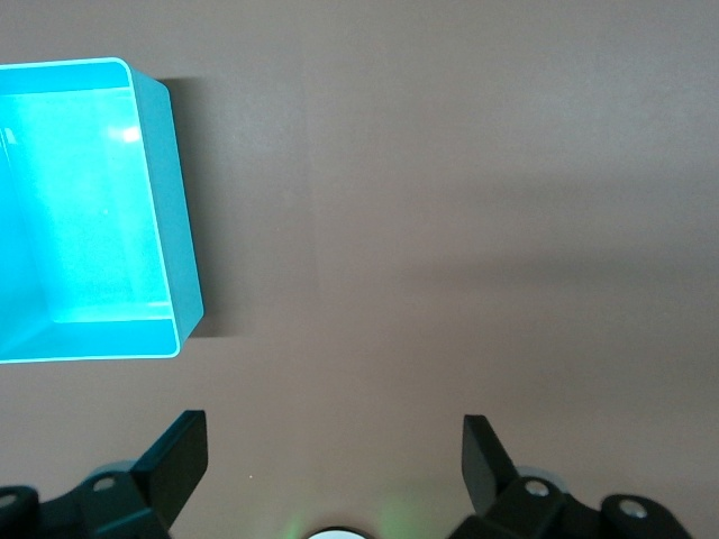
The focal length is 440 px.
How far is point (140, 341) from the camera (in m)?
0.540
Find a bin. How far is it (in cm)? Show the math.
Pixel: (169, 212)
Opposite edges: (93, 59), (102, 359)
Apparent size = sqrt((102 - 93)^2 + (359 - 59)^2) = 300 px
Physical size: about 33.1 cm
Depth = focal length * physical size / apparent size = 440 * 33.1 / 300 = 48.5 cm
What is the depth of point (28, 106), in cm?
52.9
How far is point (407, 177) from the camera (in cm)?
53.8
